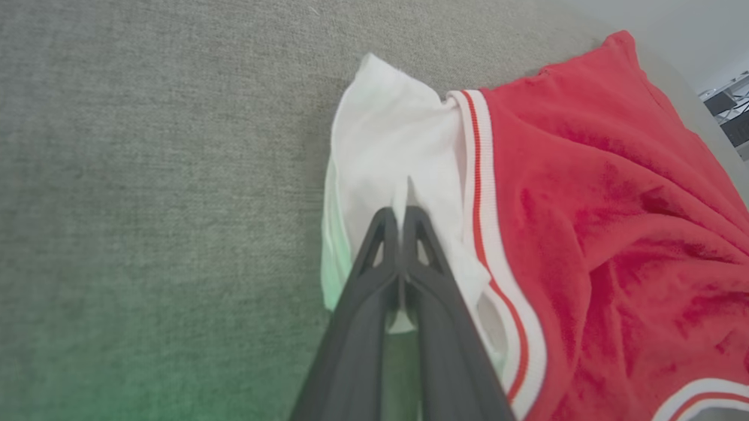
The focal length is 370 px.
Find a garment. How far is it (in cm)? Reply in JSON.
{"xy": [644, 317], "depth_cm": 17.3}
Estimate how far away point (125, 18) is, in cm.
11.6
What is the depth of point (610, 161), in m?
0.197
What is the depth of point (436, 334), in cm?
6.7
